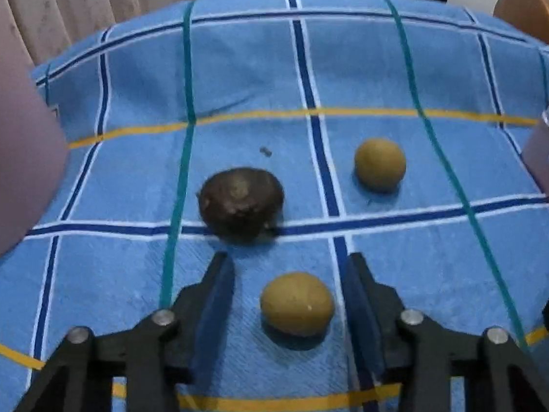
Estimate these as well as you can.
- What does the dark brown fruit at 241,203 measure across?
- Looks like 0.038 m.
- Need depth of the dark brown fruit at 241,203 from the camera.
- Approximately 0.123 m.
